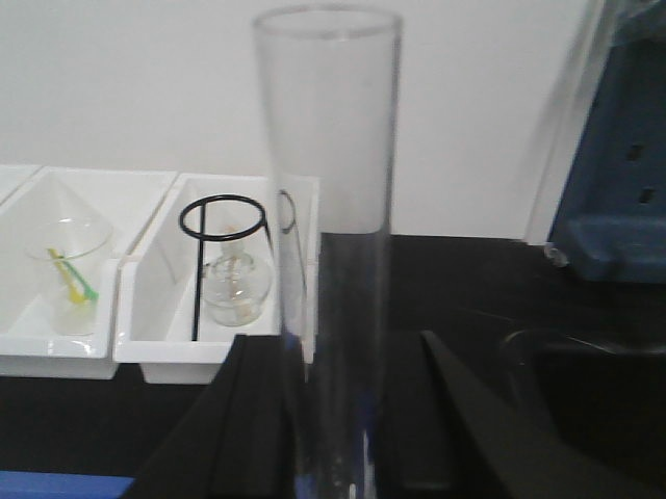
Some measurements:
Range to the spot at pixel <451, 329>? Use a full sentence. In camera coordinates, the spot at pixel <451, 329> has a depth of 549 millimeters.
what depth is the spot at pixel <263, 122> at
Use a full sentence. The spot at pixel <263, 122> lies at roughly 621 millimeters from the camera.
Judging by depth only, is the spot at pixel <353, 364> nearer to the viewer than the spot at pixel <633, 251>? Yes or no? yes
